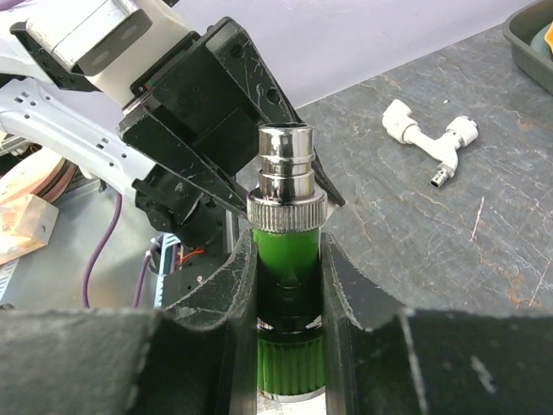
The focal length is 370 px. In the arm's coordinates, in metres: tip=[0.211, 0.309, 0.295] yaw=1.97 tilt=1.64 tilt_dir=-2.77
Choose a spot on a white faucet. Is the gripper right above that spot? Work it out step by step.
White faucet: pixel (400, 125)
Spot straight below the gripper: (395, 412)
Offset right in the image ≈ 0.081 m
Offset up in the image ≈ 0.354 m
Image right, in the arm's axes = (cos(yaw), sin(yaw)) = (cos(1.97), sin(1.97)) = (-0.389, 0.921)
Image up, in the arm's axes = (-sin(yaw), cos(yaw)) = (-0.921, -0.389)
Move = offset right × image right + offset up × image up = 0.081 × (-0.389, 0.921) + 0.354 × (-0.921, -0.389) = (-0.358, -0.063) m
New position = tip + move = (0.211, 0.309) + (-0.358, -0.063) = (-0.147, 0.246) m
Length of the move = √((-0.358)² + (-0.063)²) = 0.364 m
Lined up (within 0.02 m)? 0.364 ≥ 0.02, so no
